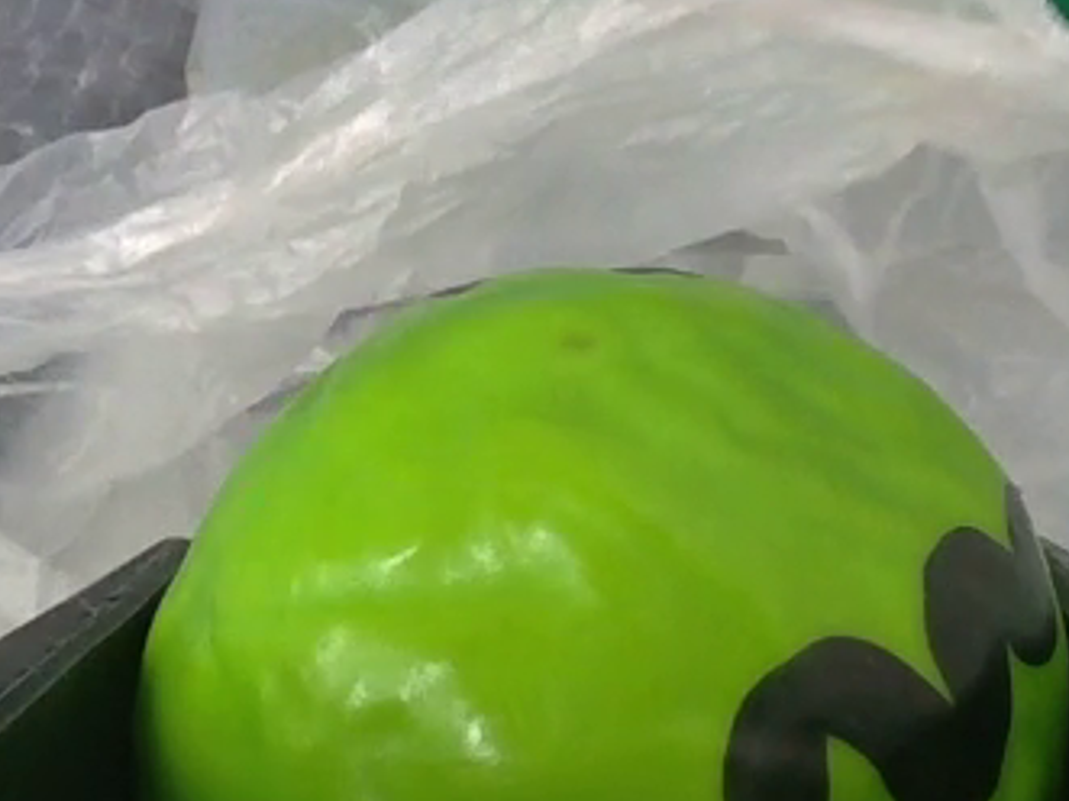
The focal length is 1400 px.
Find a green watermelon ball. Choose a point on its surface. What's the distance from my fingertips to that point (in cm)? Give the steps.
Where the fingertips would meet: at (608, 570), depth: about 14.9 cm
Green watermelon ball: at (599, 699), depth: about 9.4 cm
Ahead = object depth - fingertip depth = 9.4 - 14.9 = -5.5 cm
Right of the fingertips: about 0.0 cm
Down from the fingertips: about 0.2 cm
Distance = sqrt(ahead^2 + right^2 + down^2) = sqrt((-5.5)^2 + 0.0^2 + 0.2^2) = 5.5 cm
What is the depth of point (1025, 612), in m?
0.111
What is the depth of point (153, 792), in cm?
10.8
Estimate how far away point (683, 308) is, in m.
0.116
